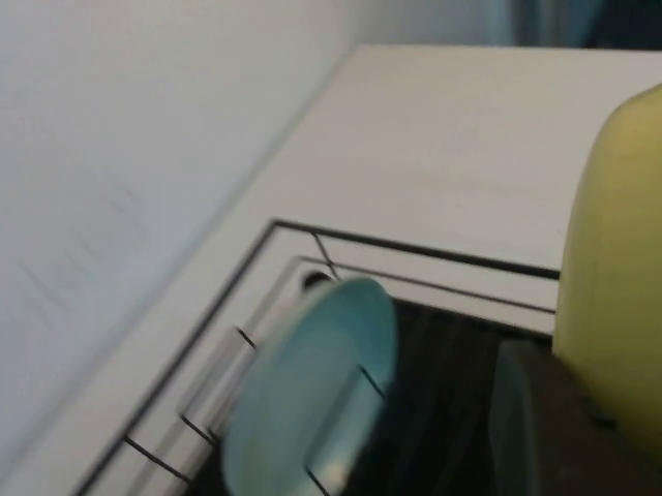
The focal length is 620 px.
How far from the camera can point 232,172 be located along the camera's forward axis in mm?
755

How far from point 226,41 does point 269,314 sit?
30.6 centimetres

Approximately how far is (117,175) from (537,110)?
44.2 cm

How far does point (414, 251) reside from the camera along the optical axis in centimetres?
61.8

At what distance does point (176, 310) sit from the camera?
2.291 ft

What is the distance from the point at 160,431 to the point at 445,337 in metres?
0.291

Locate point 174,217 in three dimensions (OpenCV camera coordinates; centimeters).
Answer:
(-17.0, -4.4, 71.0)

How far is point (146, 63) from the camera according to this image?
24.45 inches

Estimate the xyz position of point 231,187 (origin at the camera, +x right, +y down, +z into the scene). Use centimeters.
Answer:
(-11.3, -8.4, 75.9)

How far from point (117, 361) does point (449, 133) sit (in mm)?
443

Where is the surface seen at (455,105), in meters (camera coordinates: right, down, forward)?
(0.151, -0.174, 0.726)

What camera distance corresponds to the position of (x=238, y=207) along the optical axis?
768 millimetres

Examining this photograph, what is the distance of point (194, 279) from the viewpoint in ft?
2.358

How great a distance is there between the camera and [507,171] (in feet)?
2.091

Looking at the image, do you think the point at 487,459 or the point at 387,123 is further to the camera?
the point at 387,123

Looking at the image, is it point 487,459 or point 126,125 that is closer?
point 487,459

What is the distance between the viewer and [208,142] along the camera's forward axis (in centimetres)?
71.5

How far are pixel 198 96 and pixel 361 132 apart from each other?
0.652ft

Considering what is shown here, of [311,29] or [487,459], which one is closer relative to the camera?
[487,459]

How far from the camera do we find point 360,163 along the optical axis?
72.8 cm

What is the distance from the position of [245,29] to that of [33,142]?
27.8 centimetres
